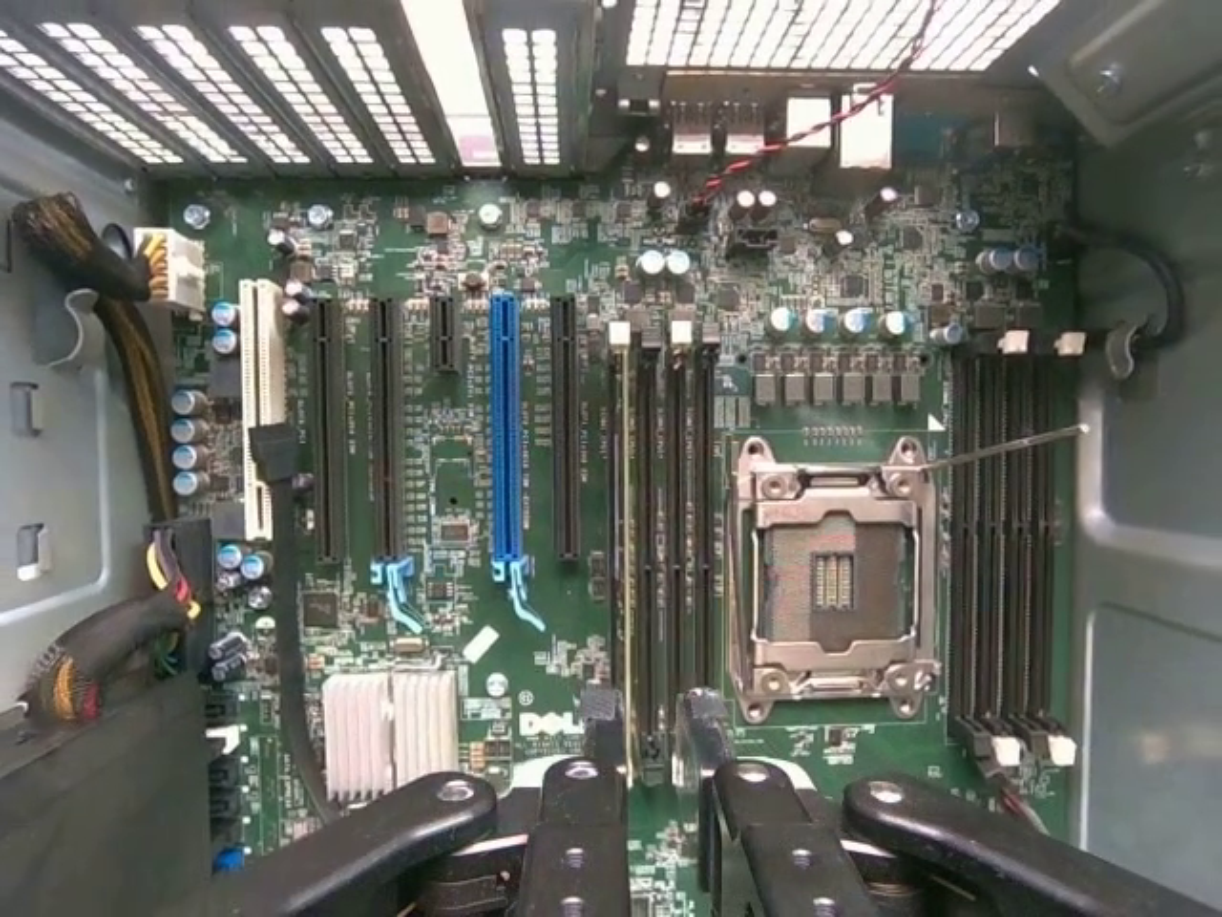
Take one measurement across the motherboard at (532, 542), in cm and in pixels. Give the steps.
Real size: about 30.3 cm
Edge pixels: (219, 560), (1069, 512)
Apparent size = sqrt((1069 - 219)^2 + (560 - 512)^2) = 851 px
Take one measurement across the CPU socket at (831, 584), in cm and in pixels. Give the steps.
Real size: about 8.3 cm
Edge pixels: (830, 464), (833, 697)
Apparent size = sqrt((833 - 830)^2 + (697 - 464)^2) = 233 px
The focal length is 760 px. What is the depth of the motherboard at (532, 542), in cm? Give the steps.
Depth = focal length * real size / apparent size = 760 * 30.3 / 851 = 27.1 cm
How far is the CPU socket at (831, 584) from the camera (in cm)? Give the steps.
Depth = focal length * real size / apparent size = 760 * 8.3 / 233 = 27.1 cm
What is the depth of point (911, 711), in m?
0.274
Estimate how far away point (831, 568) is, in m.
0.269
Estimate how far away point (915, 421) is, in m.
0.271
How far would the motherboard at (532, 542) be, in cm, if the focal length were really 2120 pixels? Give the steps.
Depth = focal length * real size / apparent size = 2120 * 30.3 / 851 = 75.5 cm
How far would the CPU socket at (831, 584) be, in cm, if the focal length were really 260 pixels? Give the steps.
Depth = focal length * real size / apparent size = 260 * 8.3 / 233 = 9.3 cm
